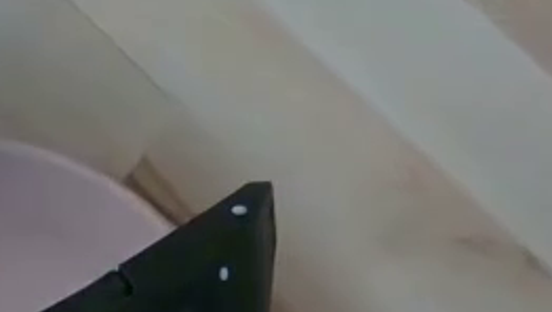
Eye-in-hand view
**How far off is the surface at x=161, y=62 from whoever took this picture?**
23.6 cm

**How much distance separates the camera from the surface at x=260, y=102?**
22.7 cm

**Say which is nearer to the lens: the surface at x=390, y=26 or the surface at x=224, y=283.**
the surface at x=224, y=283

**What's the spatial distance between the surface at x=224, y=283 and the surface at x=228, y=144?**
15.1 cm

